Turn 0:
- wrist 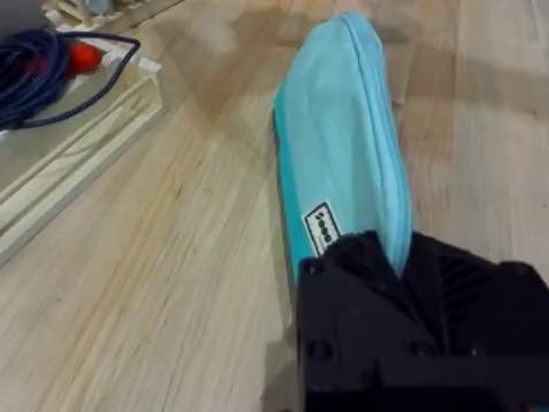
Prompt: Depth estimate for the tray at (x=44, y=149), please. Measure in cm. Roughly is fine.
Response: I'd say 29 cm.

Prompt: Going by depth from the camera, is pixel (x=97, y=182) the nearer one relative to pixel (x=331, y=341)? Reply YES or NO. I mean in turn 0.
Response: NO

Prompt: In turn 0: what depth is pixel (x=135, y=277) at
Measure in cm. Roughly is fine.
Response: Around 26 cm.

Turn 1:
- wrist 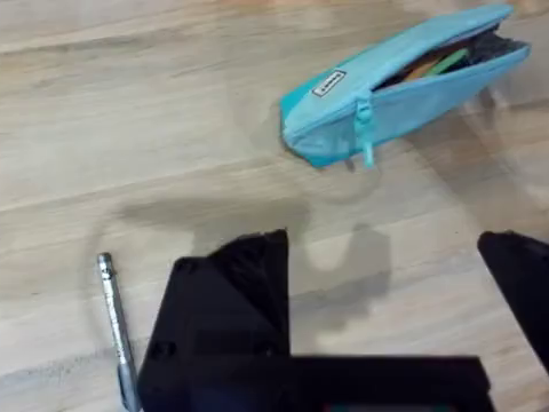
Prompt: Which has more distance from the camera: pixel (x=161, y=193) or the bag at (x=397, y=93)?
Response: Pixel (x=161, y=193) is the more distant one.

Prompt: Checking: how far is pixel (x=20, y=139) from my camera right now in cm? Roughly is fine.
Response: Close to 38 cm.

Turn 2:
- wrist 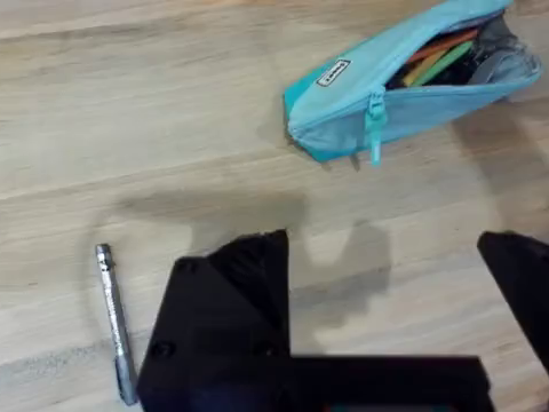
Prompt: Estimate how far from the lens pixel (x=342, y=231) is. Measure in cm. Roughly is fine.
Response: The camera is 41 cm from pixel (x=342, y=231).

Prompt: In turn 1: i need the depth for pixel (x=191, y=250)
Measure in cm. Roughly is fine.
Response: Depth: 39 cm.

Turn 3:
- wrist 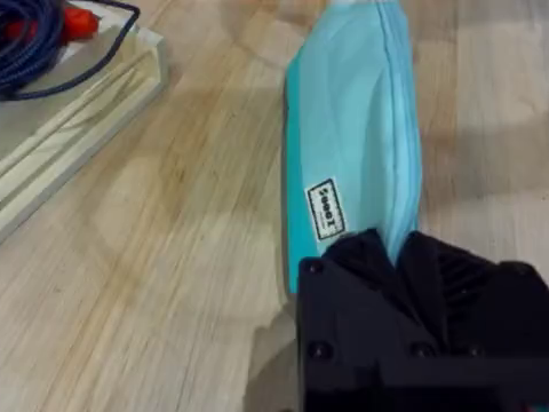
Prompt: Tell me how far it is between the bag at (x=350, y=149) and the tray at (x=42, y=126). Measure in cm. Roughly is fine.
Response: roughly 20 cm

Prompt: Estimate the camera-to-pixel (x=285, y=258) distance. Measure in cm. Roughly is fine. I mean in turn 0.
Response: Its depth is about 27 cm.

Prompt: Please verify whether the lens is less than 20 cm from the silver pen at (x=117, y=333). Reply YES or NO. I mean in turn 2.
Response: NO

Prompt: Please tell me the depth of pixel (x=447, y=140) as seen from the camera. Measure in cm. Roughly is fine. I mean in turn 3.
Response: That's 34 cm.

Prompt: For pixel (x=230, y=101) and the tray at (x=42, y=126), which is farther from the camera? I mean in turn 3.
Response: Pixel (x=230, y=101) is further.

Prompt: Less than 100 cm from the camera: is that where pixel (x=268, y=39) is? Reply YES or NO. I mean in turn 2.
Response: YES

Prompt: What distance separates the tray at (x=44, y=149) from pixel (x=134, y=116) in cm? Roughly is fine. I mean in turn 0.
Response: 7 cm or so.

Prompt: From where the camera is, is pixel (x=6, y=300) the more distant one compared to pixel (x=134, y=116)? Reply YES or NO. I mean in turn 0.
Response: NO

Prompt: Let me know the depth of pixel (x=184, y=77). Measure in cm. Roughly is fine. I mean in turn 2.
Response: About 39 cm.

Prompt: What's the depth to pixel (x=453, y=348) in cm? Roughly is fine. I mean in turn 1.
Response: 42 cm.

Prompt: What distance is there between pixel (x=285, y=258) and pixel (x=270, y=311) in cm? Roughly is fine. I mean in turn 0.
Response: My estimate is 4 cm.

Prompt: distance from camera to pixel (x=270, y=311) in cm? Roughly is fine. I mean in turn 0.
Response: Its depth is about 25 cm.

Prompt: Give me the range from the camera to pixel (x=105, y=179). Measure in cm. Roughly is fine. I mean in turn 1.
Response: It's 38 cm away.

